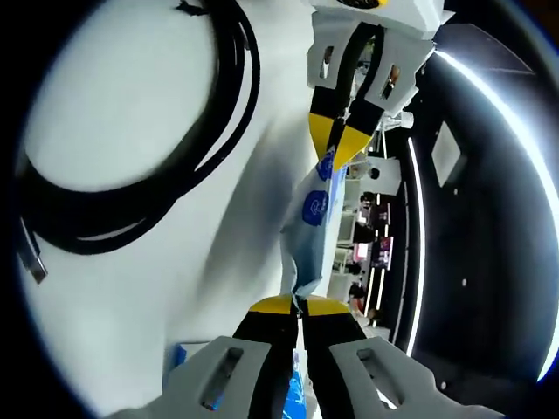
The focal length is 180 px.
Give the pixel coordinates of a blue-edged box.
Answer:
(179,356)

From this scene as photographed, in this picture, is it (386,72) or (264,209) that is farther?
(264,209)

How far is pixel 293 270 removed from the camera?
104mm

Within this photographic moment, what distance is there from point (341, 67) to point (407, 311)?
17.301ft

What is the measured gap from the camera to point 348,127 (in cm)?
12.3

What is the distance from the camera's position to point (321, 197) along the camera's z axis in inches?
4.89

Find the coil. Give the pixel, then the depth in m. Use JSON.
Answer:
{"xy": [204, 140], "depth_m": 0.077}

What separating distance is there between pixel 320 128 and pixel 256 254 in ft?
0.393

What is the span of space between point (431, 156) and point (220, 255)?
4.802 meters

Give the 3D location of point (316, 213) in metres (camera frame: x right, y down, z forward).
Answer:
(0.013, 0.001, 0.121)

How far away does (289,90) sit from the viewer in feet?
0.591

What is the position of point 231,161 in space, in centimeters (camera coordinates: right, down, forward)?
(-4.3, -3.3, 11.3)

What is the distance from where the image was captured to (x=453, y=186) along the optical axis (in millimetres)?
2626

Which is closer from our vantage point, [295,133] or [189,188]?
[189,188]

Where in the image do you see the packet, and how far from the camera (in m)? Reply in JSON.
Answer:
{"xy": [312, 225], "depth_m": 0.119}

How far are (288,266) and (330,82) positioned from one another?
0.430ft

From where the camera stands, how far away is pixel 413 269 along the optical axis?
12.855ft

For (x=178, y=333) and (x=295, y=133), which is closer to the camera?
(x=178, y=333)

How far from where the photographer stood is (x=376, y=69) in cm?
8.9

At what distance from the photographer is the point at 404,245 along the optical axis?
4366 millimetres
